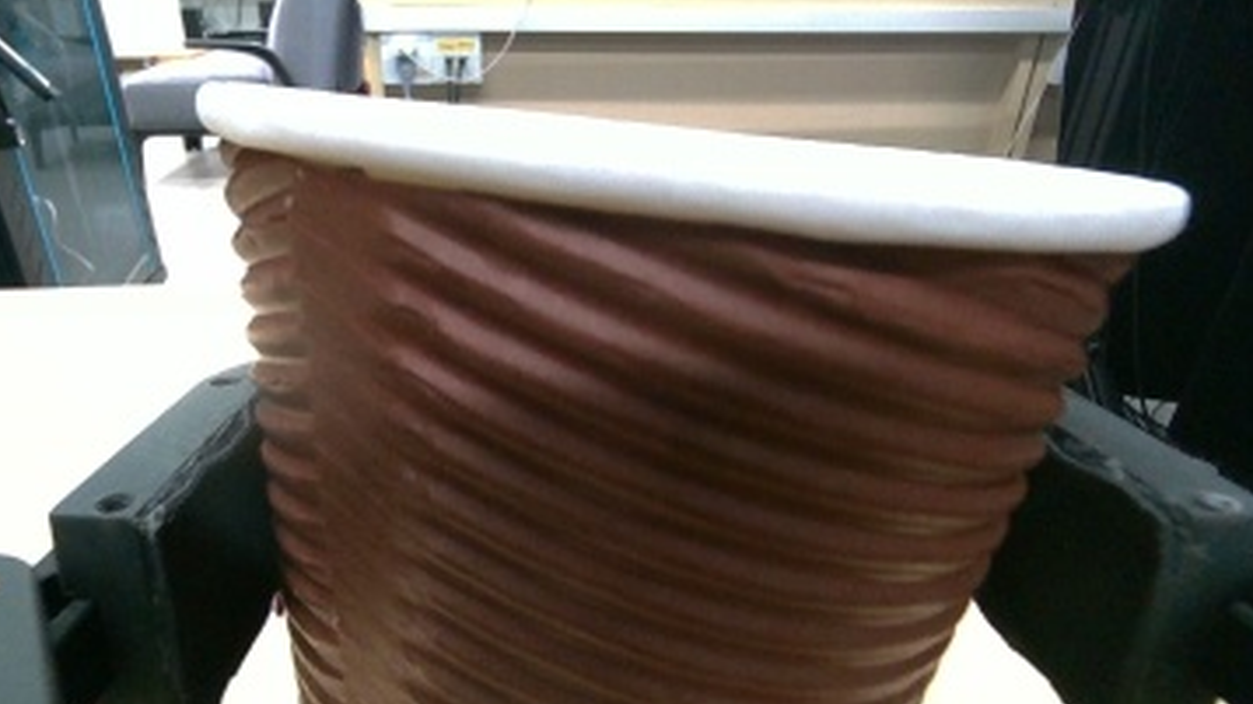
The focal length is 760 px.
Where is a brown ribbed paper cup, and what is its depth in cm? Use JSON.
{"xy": [652, 432], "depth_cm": 5.4}
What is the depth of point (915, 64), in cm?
137.7
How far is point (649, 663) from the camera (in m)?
0.06
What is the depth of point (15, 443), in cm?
23.5
